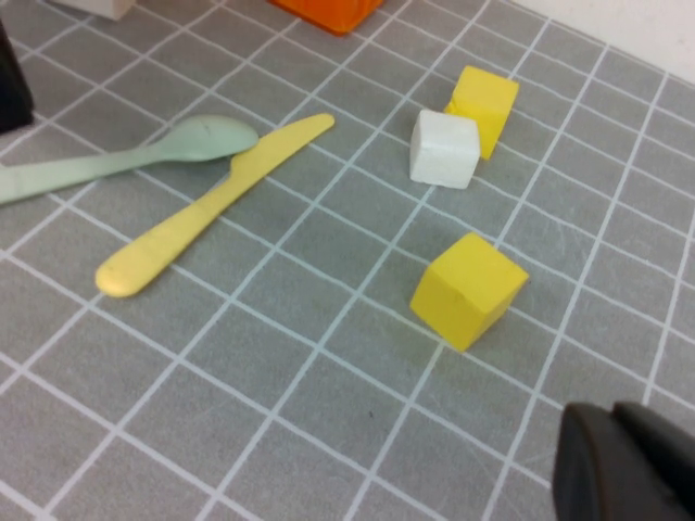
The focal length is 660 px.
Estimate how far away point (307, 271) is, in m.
0.332
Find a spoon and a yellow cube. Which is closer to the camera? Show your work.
Spoon: at (203, 138), depth ≈ 37.2 cm
Yellow cube: at (469, 287), depth ≈ 29.9 cm
Depths: 29.9 < 37.2
Closer: yellow cube
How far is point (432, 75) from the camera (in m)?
0.452
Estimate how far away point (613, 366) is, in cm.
33.2
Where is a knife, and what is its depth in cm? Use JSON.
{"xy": [136, 265], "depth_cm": 30.5}
